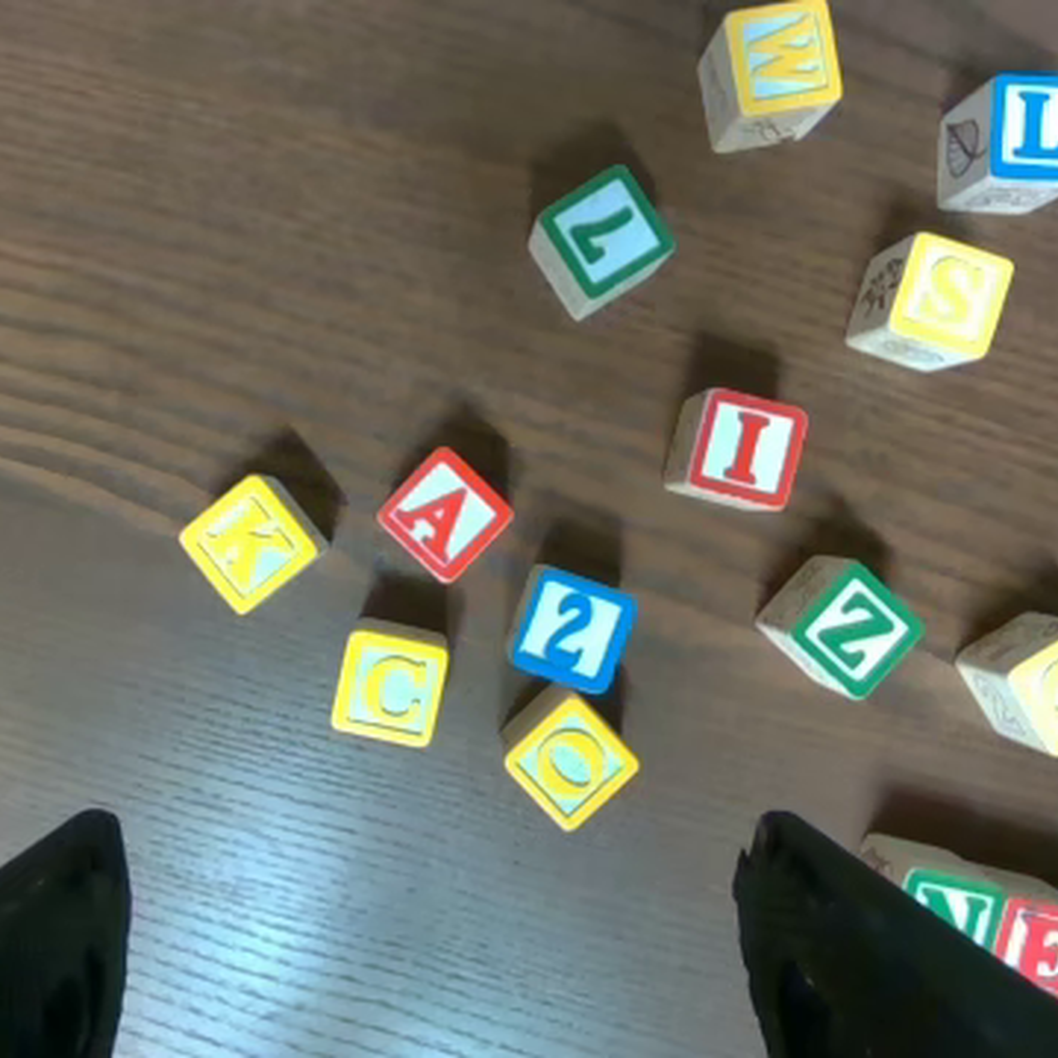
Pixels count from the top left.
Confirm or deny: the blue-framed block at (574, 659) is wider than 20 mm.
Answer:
Yes
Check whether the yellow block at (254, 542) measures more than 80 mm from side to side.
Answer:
No
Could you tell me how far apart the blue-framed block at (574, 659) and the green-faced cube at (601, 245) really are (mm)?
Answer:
119
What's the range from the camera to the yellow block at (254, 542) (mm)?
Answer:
276
